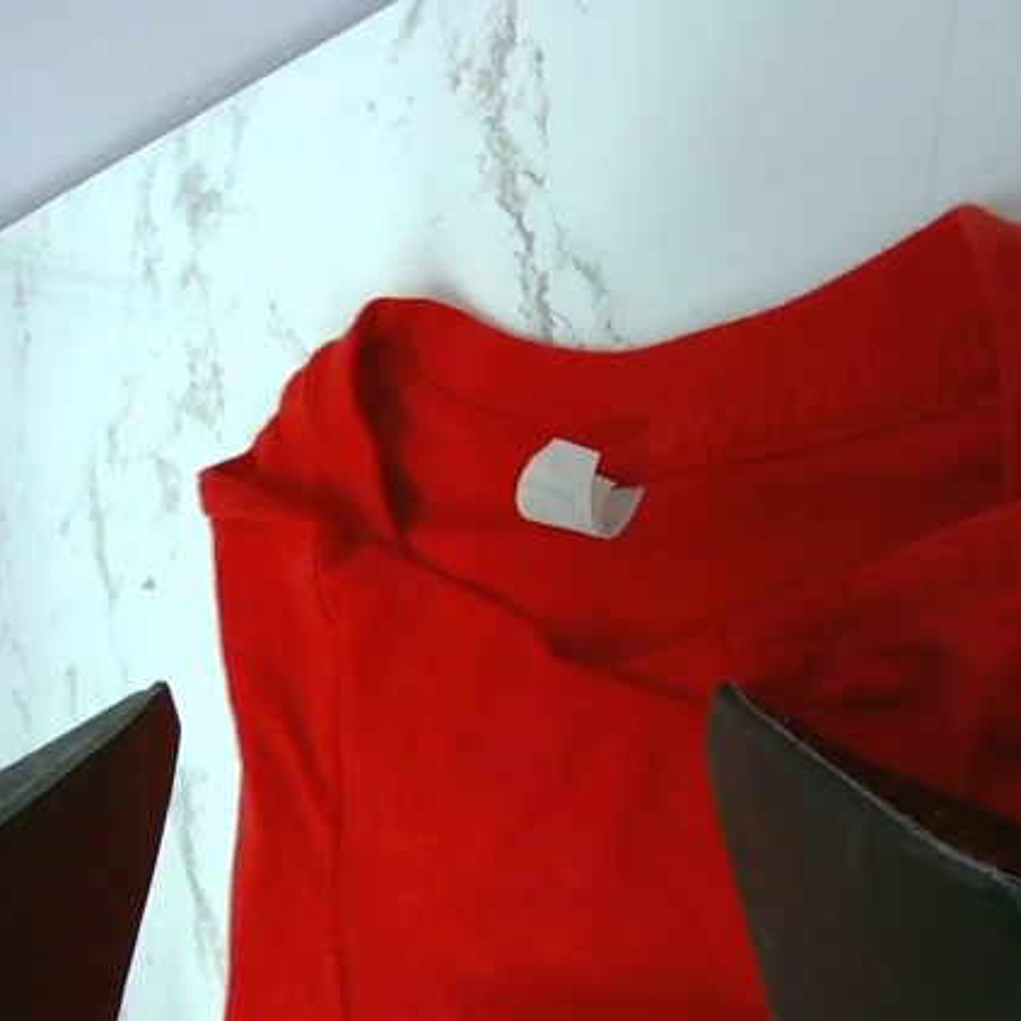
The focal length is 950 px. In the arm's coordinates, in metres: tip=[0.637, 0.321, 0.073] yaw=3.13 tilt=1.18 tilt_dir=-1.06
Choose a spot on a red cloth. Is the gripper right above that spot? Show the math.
Red cloth: pixel (930, 520)
Spot straight below the gripper: (618, 701)
Error right in the picture ≈ 0.058 m
Error up in the picture ≈ 0.028 m
Picture right, in the arm's axes = (cos(yaw), sin(yaw)) = (cos(3.13), sin(3.13)) = (-1.000, 0.012)
Picture up, in the arm's axes = (-sin(yaw), cos(yaw)) = (-0.012, -1.000)
Move = error right · picture right + error up · picture up = 0.058 · (-1.000, 0.012) + 0.028 · (-0.012, -1.000) = (-0.058, -0.027) m
New position = tip + move = (0.637, 0.321) + (-0.058, -0.027) = (0.579, 0.294) m
Distance to move = √((-0.058)² + (-0.027)²) = 0.064 m
Lined up (within 0.02 m)? 0.064 ≥ 0.02, so no
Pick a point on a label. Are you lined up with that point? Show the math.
Label: pixel (561, 493)
Spot straight below the gripper: (618, 701)
Error right in the picture ≈ -0.010 m
Error up in the picture ≈ 0.040 m
Picture right, in the arm's axes = (cos(yaw), sin(yaw)) = (cos(3.13), sin(3.13)) = (-1.000, 0.012)
Picture up, in the arm's axes = (-sin(yaw), cos(yaw)) = (-0.012, -1.000)
Move = error right · picture right + error up · picture up = -0.010 · (-1.000, 0.012) + 0.040 · (-0.012, -1.000) = (0.010, -0.040) m
New position = tip + move = (0.637, 0.321) + (0.010, -0.040) = (0.647, 0.281) m
Distance to move = √(0.010² + (-0.040)²) = 0.041 m
Lined up (within 0.02 m)? 0.041 ≥ 0.02, so no
